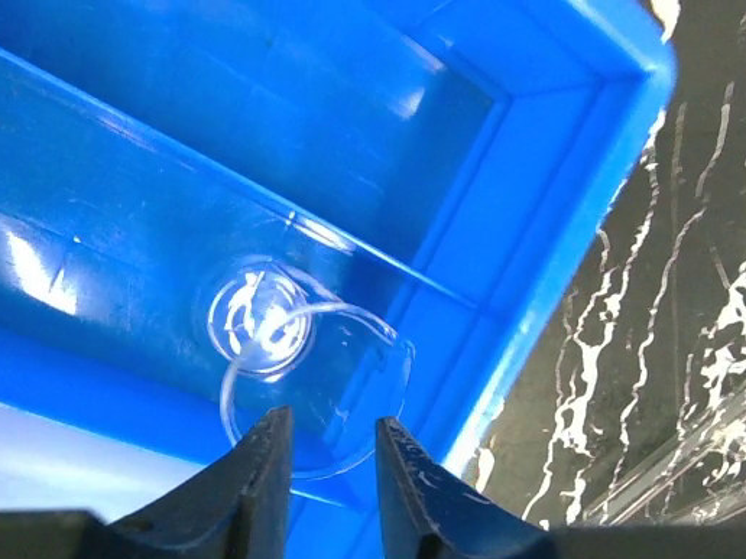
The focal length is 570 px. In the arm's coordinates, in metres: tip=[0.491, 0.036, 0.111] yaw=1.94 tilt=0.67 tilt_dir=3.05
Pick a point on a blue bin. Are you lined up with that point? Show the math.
Blue bin: at (425, 158)
Spot straight below the gripper: (265, 341)
Error right in the image ≈ 0.067 m
Error up in the image ≈ 0.074 m
Image right, in the arm's axes = (cos(yaw), sin(yaw)) = (cos(1.94), sin(1.94)) = (-0.361, 0.933)
Image up, in the arm's axes = (-sin(yaw), cos(yaw)) = (-0.933, -0.361)
Move = error right · image right + error up · image up = 0.067 · (-0.361, 0.933) + 0.074 · (-0.933, -0.361) = (-0.093, 0.036) m
Goal = tip + move = (0.491, 0.036) + (-0.093, 0.036) = (0.398, 0.072) m
Length of the move = √((-0.093)² + 0.036²) = 0.100 m
Lined up (within 0.02 m)? 0.100 ≥ 0.02, so no
